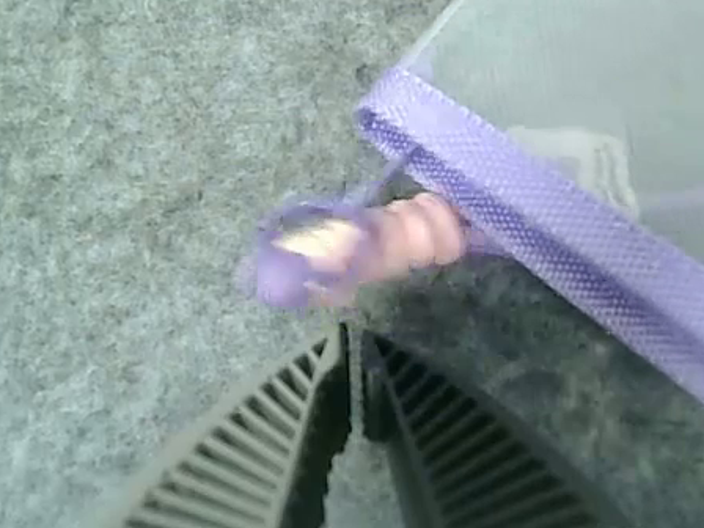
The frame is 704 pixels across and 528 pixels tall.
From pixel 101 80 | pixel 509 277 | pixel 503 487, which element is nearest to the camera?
pixel 503 487

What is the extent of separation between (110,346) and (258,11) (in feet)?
0.286

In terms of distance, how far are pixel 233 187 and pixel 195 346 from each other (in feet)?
0.122

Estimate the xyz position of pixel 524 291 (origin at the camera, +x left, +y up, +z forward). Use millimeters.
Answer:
(-38, -6, 154)

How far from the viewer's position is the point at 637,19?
165 millimetres

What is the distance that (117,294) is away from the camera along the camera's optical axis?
164 mm

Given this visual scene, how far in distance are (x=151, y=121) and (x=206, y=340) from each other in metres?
0.055

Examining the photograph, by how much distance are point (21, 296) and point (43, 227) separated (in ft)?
0.054

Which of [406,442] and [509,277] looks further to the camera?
[509,277]

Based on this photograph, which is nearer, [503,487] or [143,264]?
[503,487]

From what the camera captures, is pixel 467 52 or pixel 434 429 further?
pixel 467 52

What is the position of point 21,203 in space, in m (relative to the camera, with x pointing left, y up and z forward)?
(0.077, 0.014, 0.172)

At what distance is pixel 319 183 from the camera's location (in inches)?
6.48

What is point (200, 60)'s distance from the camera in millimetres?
175

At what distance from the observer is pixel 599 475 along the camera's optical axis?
0.144m

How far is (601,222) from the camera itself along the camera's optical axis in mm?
119

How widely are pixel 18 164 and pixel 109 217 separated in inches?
1.06

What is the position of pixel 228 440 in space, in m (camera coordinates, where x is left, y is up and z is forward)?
(0.017, -0.025, 0.102)

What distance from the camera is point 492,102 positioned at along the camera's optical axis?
164 millimetres

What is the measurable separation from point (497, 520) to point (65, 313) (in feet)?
0.384

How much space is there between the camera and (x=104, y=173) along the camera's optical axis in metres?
0.171

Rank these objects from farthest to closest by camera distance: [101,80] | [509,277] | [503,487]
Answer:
[101,80], [509,277], [503,487]

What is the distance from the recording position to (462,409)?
0.344 feet
